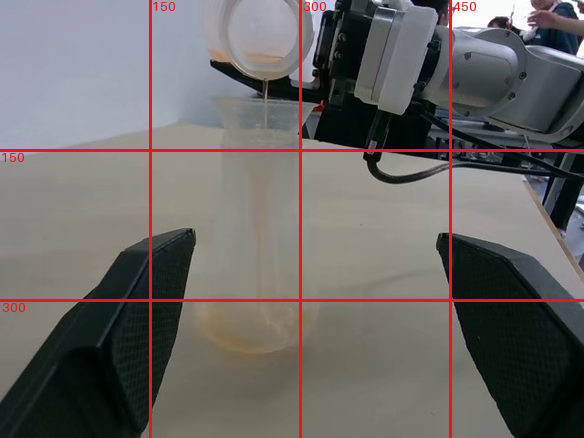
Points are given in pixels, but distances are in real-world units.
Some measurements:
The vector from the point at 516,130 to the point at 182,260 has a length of 27.1 cm.
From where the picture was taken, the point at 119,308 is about 6.1 cm away.
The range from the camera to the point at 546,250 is 42.8 cm.
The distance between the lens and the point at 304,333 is 26.2 cm.
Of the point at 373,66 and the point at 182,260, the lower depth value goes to the point at 182,260.
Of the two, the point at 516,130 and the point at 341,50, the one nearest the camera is the point at 341,50.
